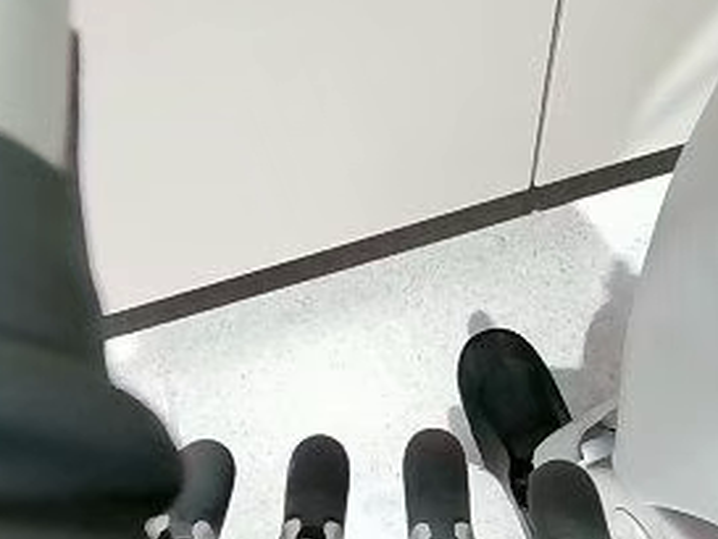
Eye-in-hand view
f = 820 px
Along the viewing direction, how far away is the surface at (372, 290)? Give it in centimeters.
55.1 centimeters
Could you check which is nearer to the camera, the surface at (219, 11) or the surface at (508, 429)?
the surface at (219, 11)
What is the Euclidean distance between the surface at (372, 290) and the surface at (508, 429)? Give it in centimeters.
12.9 centimeters
Depth to the speckled floor at (353, 351), please. Give it in centimeters.
53.7 centimeters
Estimate depth: the surface at (614, 253). Give it in centimeters.
54.9 centimeters
distance from the speckled floor at (353, 351) to the surface at (614, 253)? Give it in centimeters.
18.4 centimeters
